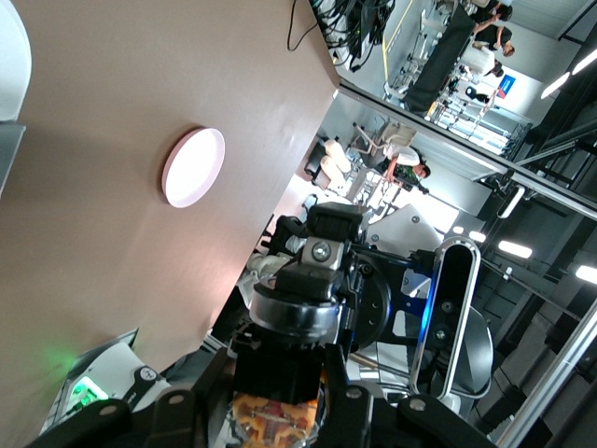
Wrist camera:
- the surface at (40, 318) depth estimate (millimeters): 601
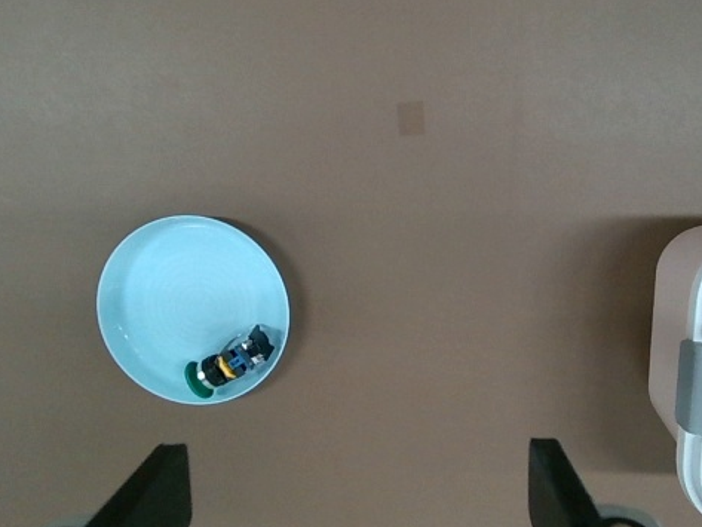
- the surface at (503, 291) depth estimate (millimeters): 538
